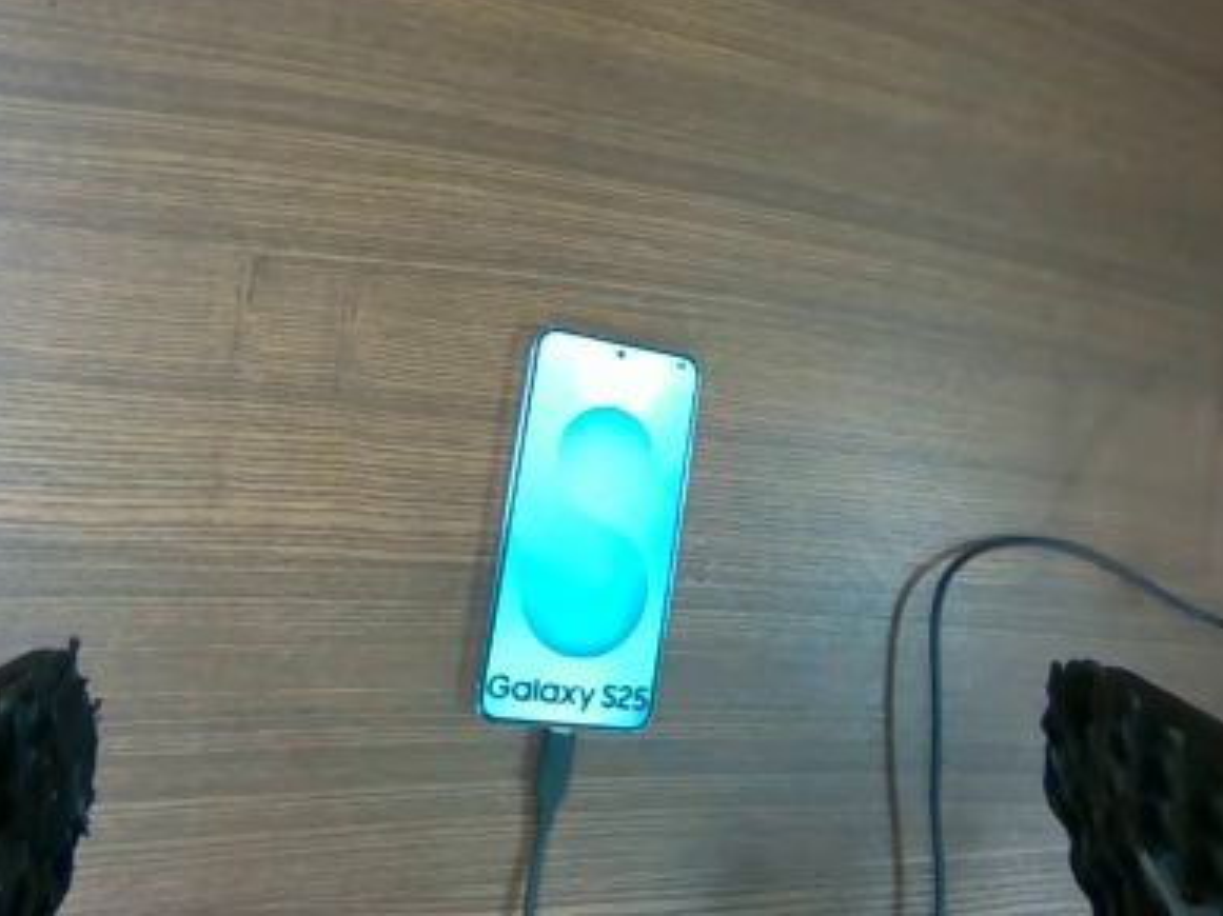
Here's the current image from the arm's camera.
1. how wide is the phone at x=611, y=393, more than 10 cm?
no
